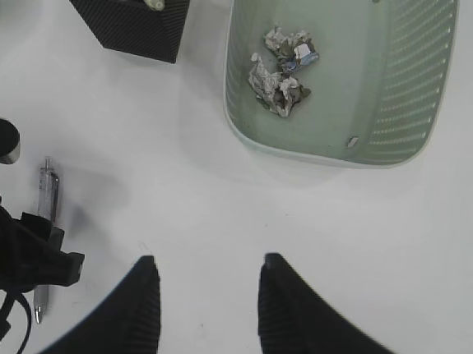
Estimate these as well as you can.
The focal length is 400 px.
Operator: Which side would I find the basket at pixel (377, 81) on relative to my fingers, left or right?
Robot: Right
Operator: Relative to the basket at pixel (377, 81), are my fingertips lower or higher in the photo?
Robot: Lower
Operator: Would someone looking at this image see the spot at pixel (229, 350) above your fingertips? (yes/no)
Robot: No
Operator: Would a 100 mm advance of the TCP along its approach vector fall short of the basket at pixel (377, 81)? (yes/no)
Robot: Yes
